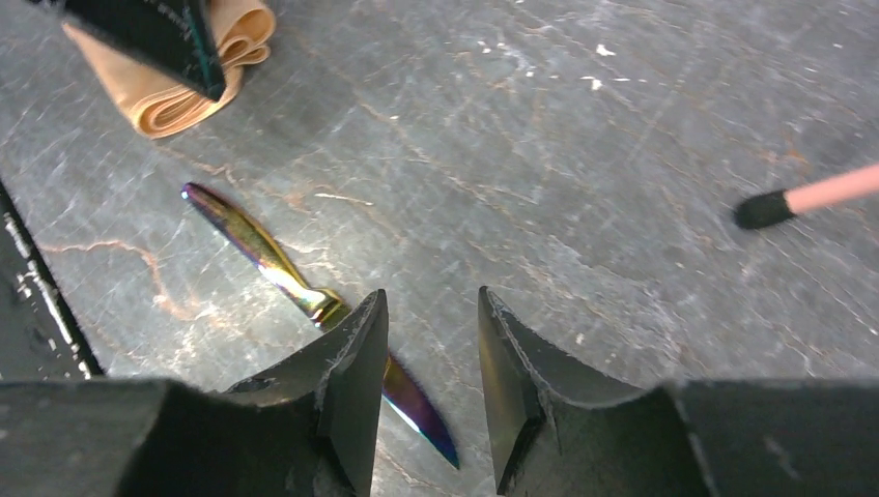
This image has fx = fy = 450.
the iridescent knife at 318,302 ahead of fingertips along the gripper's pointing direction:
52 millimetres
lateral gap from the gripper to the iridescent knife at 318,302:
left 64 millimetres
